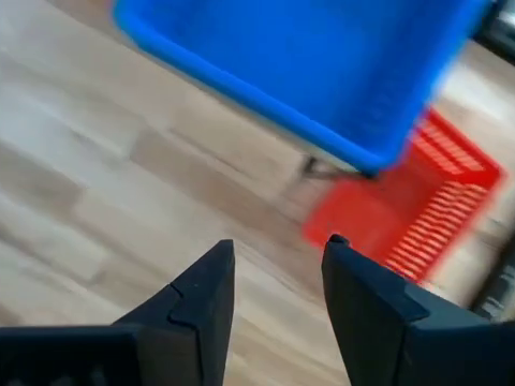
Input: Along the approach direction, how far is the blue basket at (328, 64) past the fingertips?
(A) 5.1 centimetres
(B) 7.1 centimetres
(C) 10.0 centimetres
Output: C
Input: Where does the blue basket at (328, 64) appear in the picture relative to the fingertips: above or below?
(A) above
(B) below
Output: A
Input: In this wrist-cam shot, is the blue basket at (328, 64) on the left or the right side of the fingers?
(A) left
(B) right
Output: B
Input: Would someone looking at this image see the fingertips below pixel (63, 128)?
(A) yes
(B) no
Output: A
